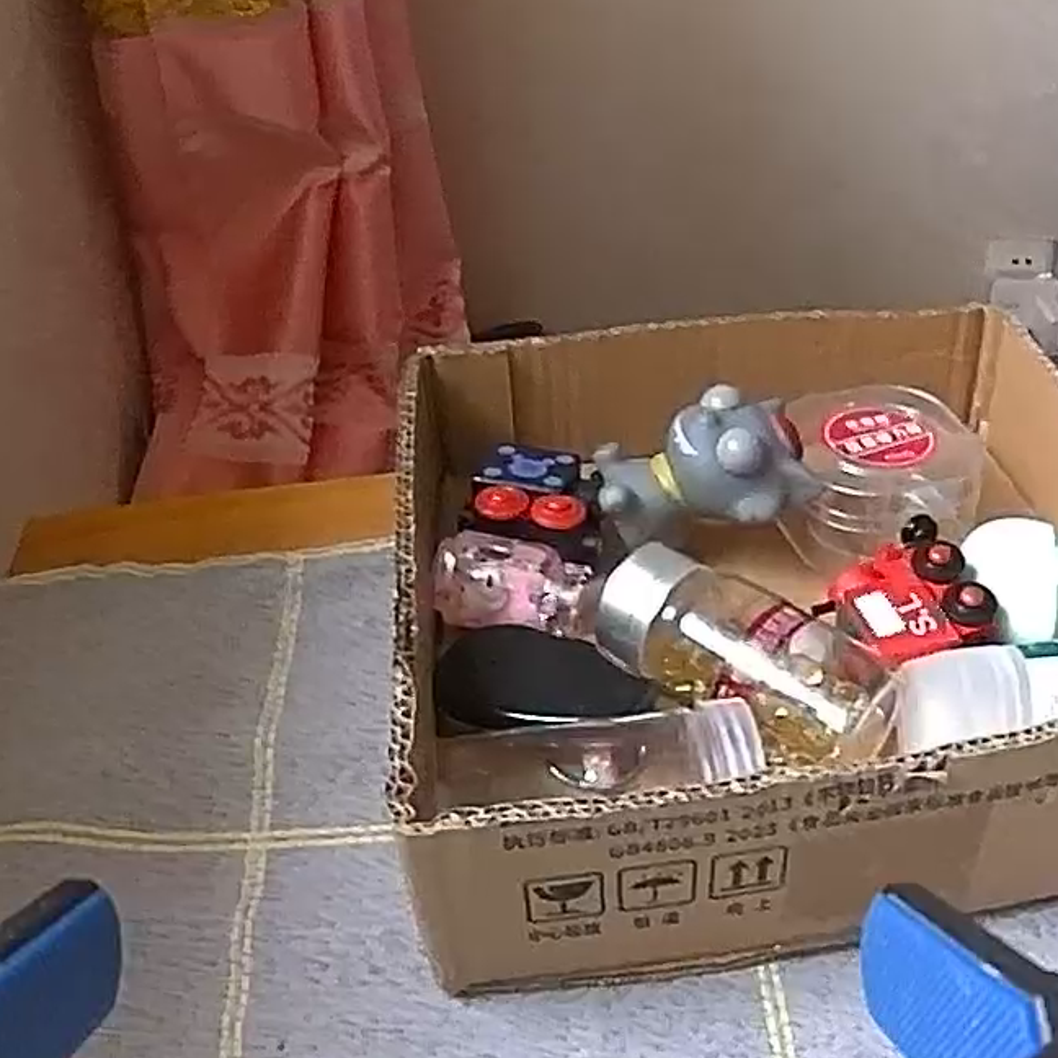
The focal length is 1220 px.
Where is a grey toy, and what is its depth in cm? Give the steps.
Pixel: (729, 459)
Edges: (613, 524), (789, 427)
Size in pixels = sqrt((789 - 613)^2 + (524 - 427)^2) = 201 px
True size: about 7.2 cm
Distance = focal length * true size / size in pixels = 1220 * 7.2 / 201 = 43.7 cm
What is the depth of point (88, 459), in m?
0.817
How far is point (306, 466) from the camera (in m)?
0.880
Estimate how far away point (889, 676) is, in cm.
35.2
